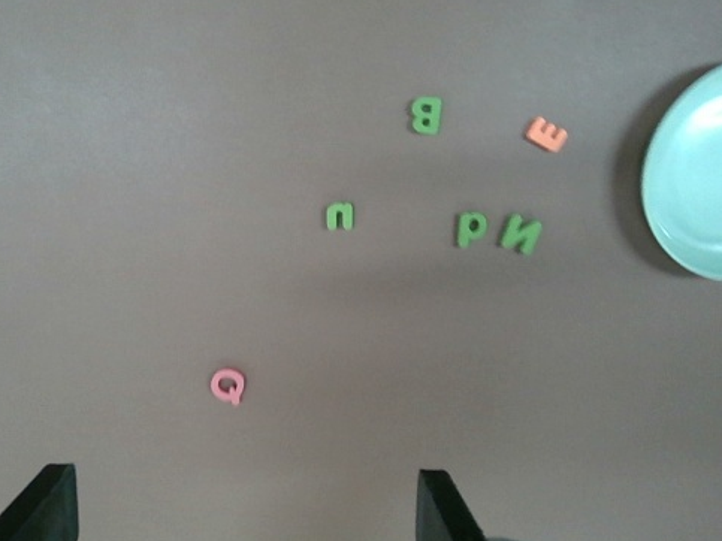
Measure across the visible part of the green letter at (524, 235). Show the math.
True span ≈ 3.5 cm
Edges: (503, 228), (537, 240)
Span in the image = √((537 − 503)² + (240 − 228)²) = 36 px
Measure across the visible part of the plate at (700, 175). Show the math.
True span ≈ 17.4 cm
Edges: (699, 79), (699, 274)
Span in the image = 274 − 79 = 195 px
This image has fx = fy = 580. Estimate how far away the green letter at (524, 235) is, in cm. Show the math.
Distance = focal length × true span / span in the image = 580 × 3.5 / 36 = 56.4 cm
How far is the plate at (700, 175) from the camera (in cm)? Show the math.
Distance = focal length × true span / span in the image = 580 × 17.4 / 195 = 51.8 cm
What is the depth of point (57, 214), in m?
0.534
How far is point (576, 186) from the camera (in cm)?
53.8
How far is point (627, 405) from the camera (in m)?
0.593
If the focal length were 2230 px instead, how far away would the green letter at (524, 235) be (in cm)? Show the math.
Distance = focal length × true span / span in the image = 2230 × 3.5 / 36 = 216.8 cm
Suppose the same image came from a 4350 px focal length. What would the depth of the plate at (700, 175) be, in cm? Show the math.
Distance = focal length × true span / span in the image = 4350 × 17.4 / 195 = 388.2 cm
